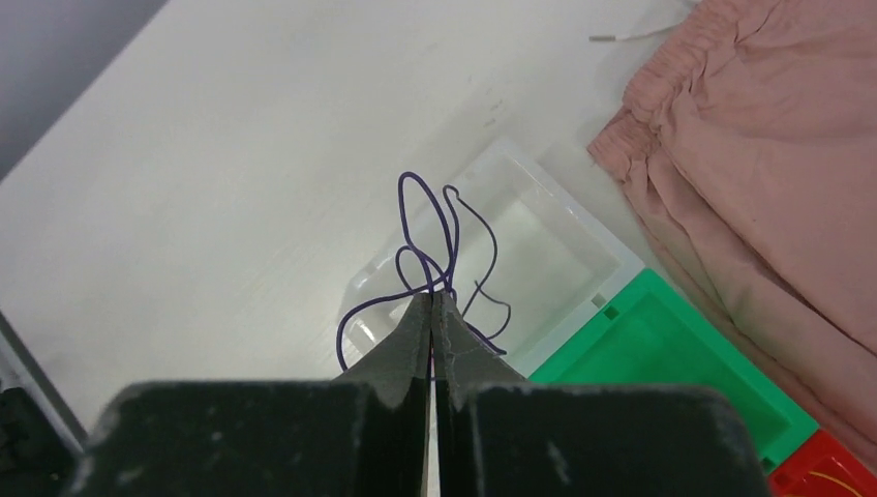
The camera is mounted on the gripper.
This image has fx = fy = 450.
Along where the gripper points, the separation between its tips and the pink cloth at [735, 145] is 15.3 cm.
The red plastic bin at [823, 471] sits 25.3 cm from the gripper's fingertips.
Lining my fingers up with the pink cloth takes a sideways move of 19.6 cm to the right.
